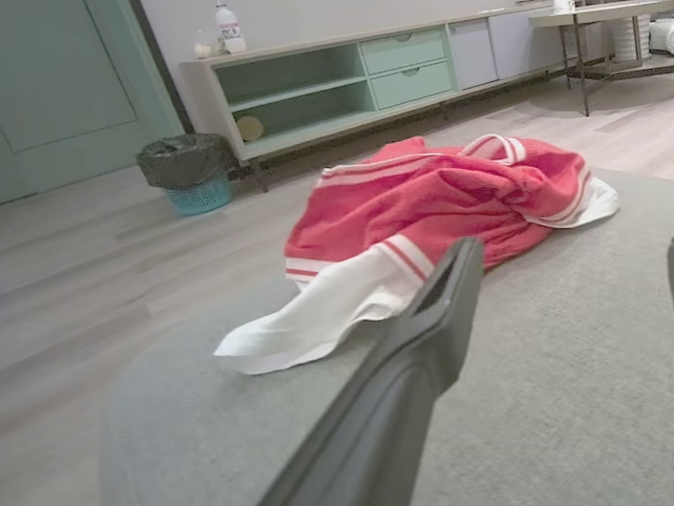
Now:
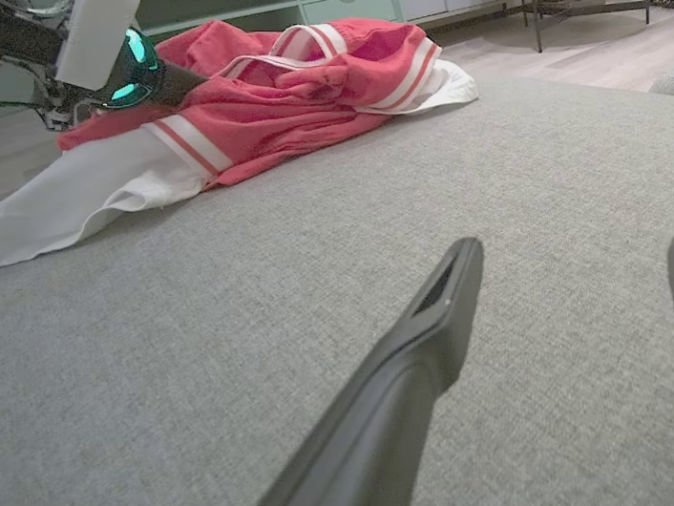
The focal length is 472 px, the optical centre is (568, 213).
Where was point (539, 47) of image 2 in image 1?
[586, 111]
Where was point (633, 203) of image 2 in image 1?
out of view
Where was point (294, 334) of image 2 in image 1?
[596, 456]
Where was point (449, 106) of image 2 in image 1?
[601, 219]
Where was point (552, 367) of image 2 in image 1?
out of view
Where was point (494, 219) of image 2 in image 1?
out of view
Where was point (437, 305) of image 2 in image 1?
on the gripper
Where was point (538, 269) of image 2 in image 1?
out of view
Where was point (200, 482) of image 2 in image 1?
out of view
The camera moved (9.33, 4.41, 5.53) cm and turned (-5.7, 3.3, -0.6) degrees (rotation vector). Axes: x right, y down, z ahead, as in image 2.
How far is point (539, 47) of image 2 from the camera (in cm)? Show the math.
Same point in image 1: (586, 111)
Lens distortion: small
With the camera's turn undone = (586, 111) rotated by (5.7, -3.3, 0.6) degrees = (560, 61)
Parallax in x = 560 - 539 = 21 px
Pixels from centre = 560 - 568 = -8 px
Depth = (focal length * move right - pixels from centre * move ahead) / parallax = (472 * 9.33 - (-8) * 5.53) / 21 = (4403.76 - (-44.24)) / 21 = 4448 / 21 = 211.8 cm
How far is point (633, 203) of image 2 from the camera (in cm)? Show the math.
Same point in image 1: out of view, so can't triangulate
Estimated depth ≈ 20.2 cm
